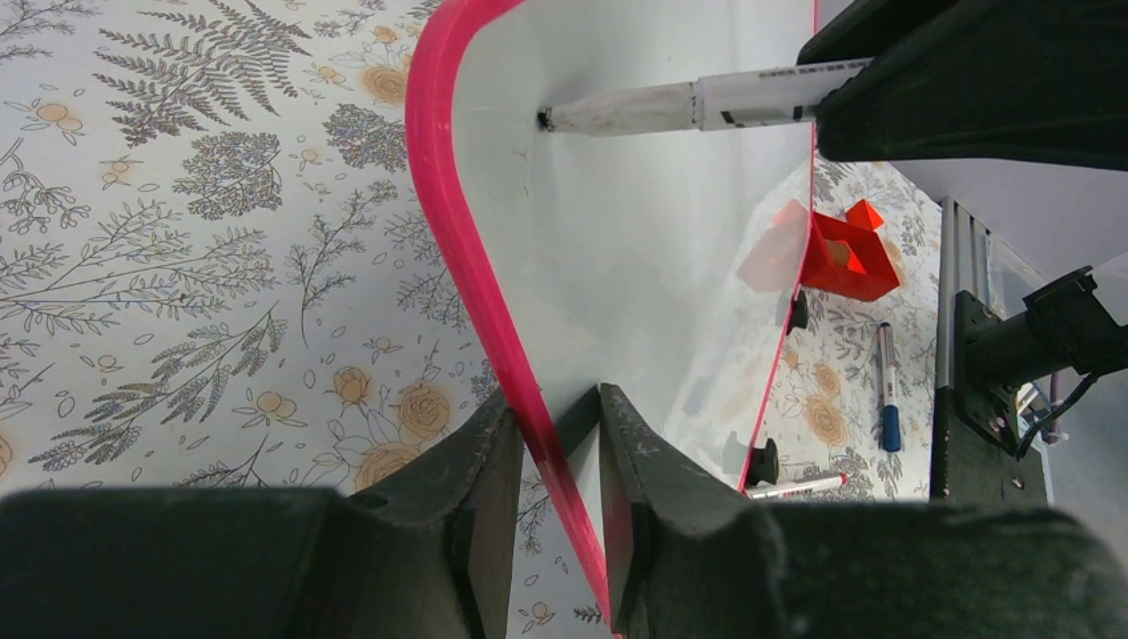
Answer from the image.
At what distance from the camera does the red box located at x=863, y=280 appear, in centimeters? Roughly 52.4 cm from the viewpoint.
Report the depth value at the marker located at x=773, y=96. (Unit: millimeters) 103 mm from the camera.
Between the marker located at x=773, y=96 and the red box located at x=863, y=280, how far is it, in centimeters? I'd say 48.3 cm.
